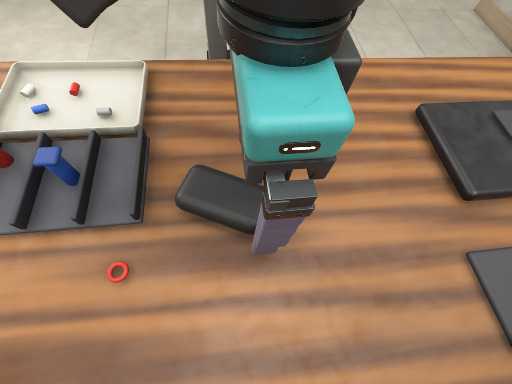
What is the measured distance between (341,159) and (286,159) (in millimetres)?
243

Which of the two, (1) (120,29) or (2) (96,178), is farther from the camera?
(1) (120,29)

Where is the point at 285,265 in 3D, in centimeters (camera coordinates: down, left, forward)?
(7.9, -3.2, 26.9)

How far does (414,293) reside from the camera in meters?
0.266

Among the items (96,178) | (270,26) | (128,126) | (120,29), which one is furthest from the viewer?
(120,29)

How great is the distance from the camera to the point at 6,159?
0.937ft

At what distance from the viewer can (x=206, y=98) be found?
1.223 feet

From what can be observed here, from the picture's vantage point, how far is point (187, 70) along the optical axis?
398 millimetres

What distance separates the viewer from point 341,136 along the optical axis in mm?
109

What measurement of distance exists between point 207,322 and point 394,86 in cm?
44.6

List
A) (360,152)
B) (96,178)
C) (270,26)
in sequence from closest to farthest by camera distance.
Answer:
1. (270,26)
2. (96,178)
3. (360,152)

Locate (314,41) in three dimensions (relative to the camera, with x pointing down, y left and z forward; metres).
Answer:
(-0.064, -0.025, 0.106)

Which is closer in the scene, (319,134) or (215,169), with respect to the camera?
(319,134)

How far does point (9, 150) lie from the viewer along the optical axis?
0.301 metres

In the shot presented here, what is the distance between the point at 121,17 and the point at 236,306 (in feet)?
7.166

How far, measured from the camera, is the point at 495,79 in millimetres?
447

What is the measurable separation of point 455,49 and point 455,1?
2.468 feet

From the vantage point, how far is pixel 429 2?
215.4 centimetres

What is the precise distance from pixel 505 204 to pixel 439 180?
0.085m

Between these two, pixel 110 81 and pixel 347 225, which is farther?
pixel 110 81

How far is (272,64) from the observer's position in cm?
11.3

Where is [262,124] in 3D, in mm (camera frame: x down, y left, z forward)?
(-27, -3, 100)

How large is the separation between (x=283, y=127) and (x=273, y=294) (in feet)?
0.661
